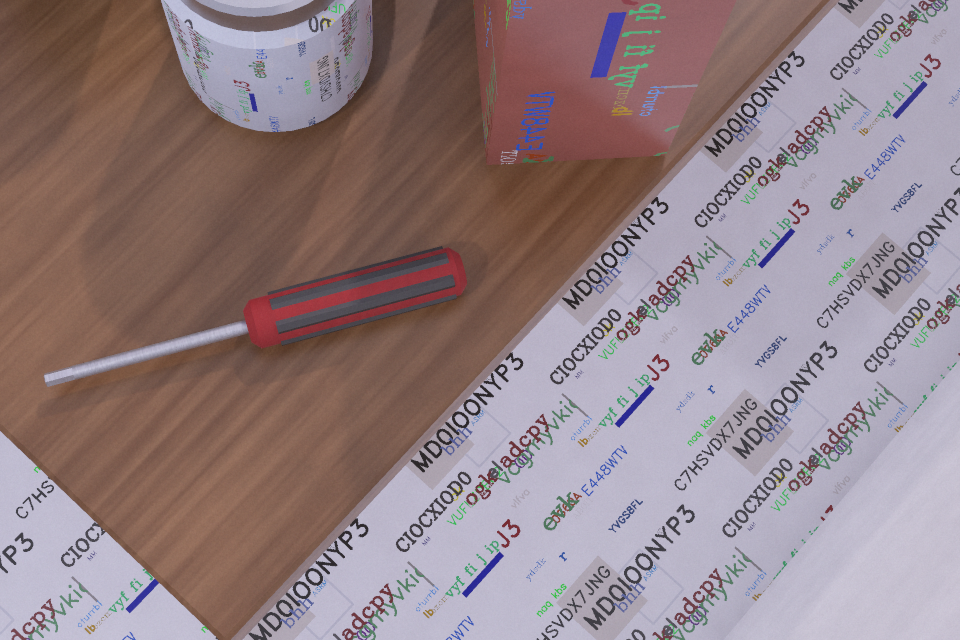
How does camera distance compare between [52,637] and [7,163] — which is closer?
[7,163]

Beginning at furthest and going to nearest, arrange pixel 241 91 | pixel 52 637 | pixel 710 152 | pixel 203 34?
pixel 710 152
pixel 52 637
pixel 241 91
pixel 203 34

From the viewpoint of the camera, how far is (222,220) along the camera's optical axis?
0.583m

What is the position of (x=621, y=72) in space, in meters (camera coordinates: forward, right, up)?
(0.519, 0.046, 0.081)

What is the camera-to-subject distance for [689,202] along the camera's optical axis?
1.485 m

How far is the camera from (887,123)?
1.516 metres

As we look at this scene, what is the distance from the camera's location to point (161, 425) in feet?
1.844

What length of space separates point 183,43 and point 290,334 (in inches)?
4.21

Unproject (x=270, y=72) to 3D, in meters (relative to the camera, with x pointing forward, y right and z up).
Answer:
(0.535, -0.071, 0.084)

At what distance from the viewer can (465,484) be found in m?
1.404

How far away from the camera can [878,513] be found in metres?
1.166

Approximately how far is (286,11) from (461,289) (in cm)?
12.2

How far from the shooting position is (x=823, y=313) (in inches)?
57.59

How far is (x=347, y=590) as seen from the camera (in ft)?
4.510

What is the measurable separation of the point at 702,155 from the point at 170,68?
96.0cm

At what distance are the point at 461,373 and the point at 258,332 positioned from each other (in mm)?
75

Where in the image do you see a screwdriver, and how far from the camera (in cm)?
(314, 308), 55.7 cm

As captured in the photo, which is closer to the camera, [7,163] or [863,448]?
[7,163]
